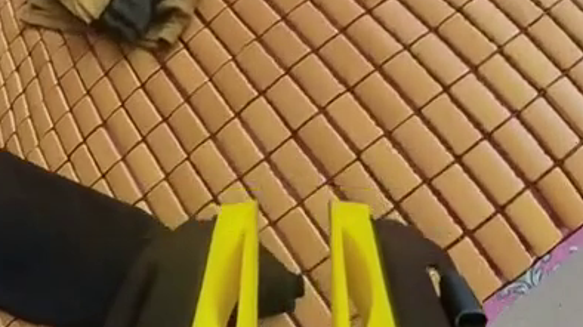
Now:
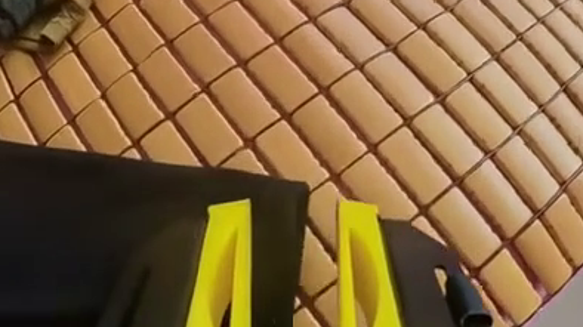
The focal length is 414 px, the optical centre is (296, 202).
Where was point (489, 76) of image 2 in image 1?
[517, 48]
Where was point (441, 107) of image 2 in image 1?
[474, 76]
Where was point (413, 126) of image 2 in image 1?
[451, 92]
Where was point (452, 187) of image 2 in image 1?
[482, 139]
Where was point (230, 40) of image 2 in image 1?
[305, 33]
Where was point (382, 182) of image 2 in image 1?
[425, 138]
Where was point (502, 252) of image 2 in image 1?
[525, 196]
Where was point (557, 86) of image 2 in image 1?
[581, 53]
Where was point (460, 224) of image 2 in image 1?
[490, 170]
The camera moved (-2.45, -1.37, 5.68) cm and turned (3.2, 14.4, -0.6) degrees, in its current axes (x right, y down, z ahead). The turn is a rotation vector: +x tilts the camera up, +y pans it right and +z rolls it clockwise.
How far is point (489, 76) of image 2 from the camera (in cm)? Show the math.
In image 1: (517, 48)
Lens distortion: too large to triangulate
Depth by eye ~ 19.6 cm
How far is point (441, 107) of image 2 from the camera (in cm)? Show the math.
In image 1: (474, 76)
Lens distortion: too large to triangulate
Depth by eye ~ 19.3 cm
